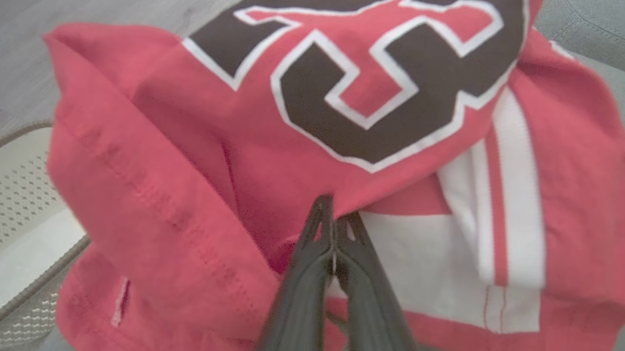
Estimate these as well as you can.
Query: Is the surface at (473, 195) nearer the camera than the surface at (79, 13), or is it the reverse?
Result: the surface at (473, 195)
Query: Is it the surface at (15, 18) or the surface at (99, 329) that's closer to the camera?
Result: the surface at (99, 329)
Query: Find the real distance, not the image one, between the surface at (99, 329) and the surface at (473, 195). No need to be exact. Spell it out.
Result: one hundred sixty-three millimetres
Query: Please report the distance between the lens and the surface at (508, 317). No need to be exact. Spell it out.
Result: ninety-one millimetres
